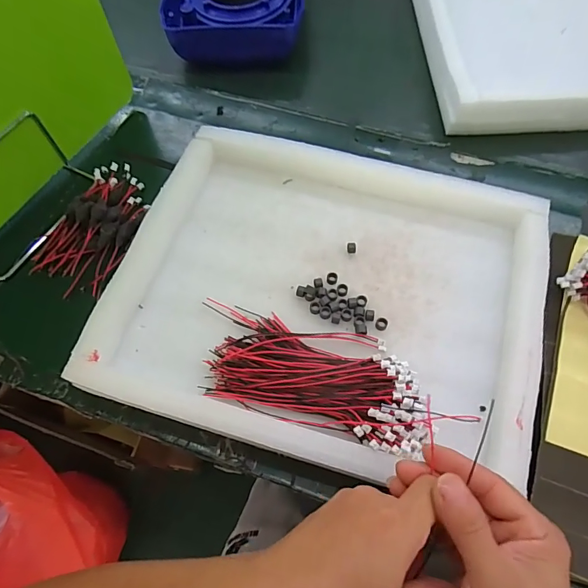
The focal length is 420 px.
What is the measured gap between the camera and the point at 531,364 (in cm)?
31.6

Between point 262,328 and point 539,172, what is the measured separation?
348mm

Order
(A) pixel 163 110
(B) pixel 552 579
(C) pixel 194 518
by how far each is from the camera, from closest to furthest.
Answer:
1. (B) pixel 552 579
2. (A) pixel 163 110
3. (C) pixel 194 518

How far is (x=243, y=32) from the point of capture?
0.52 metres

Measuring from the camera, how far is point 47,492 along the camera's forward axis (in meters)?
0.80

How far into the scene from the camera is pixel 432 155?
1.568ft

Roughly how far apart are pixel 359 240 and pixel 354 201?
2.02 inches

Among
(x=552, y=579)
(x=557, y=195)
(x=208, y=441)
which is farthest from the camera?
(x=557, y=195)

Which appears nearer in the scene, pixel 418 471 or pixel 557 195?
pixel 418 471

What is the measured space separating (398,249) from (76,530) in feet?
2.74

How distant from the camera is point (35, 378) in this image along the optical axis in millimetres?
362

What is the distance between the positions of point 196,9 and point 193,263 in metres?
0.36

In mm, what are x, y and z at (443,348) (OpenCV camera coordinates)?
(130, 48, 355)

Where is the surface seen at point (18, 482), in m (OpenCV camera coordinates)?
(-0.527, 0.363, 0.789)

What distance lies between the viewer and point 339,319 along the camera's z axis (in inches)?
14.38

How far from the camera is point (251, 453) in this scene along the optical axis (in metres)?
0.34

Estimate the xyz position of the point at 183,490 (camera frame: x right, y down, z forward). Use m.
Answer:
(-0.260, 0.468, 0.966)

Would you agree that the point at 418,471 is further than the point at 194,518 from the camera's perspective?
No

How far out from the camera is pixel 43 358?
0.37 m

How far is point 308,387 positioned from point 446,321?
141 mm

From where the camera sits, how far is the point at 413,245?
0.41 meters

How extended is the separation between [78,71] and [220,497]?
882 millimetres

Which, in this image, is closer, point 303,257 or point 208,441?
point 208,441
